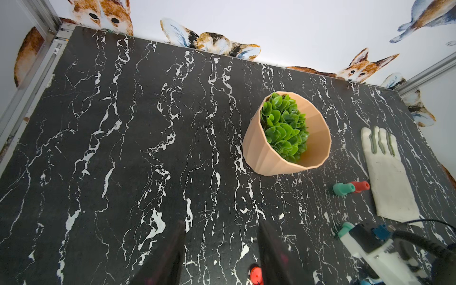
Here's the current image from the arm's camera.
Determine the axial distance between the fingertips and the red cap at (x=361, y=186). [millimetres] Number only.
213
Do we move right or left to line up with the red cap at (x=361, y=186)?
right
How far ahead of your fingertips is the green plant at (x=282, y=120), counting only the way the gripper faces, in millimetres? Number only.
173
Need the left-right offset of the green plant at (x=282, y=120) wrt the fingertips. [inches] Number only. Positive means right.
+3.7
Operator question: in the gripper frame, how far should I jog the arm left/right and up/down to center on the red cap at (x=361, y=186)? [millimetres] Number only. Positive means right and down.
[+314, +164]
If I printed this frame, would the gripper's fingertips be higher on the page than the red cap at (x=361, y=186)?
no
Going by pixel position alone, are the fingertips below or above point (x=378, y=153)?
below
